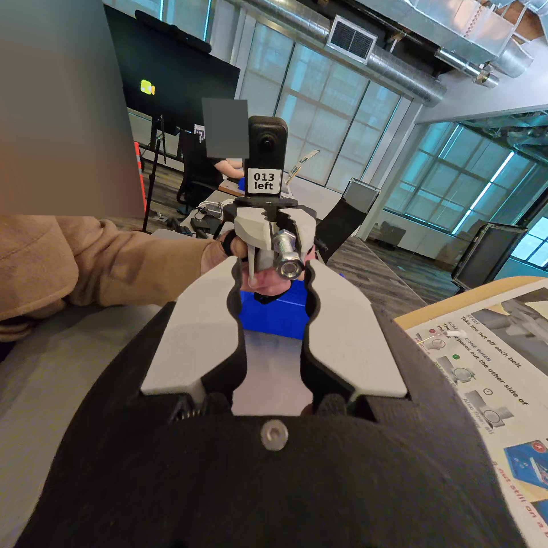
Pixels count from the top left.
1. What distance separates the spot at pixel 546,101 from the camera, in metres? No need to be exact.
2.41 metres
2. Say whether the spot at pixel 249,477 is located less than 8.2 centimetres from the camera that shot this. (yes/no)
Yes
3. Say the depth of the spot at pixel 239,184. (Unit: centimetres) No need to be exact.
209 centimetres
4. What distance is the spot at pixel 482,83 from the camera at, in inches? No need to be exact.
120 inches
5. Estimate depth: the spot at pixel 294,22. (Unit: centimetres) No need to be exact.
338 centimetres
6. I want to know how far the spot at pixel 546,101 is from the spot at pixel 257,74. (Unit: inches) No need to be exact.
160 inches
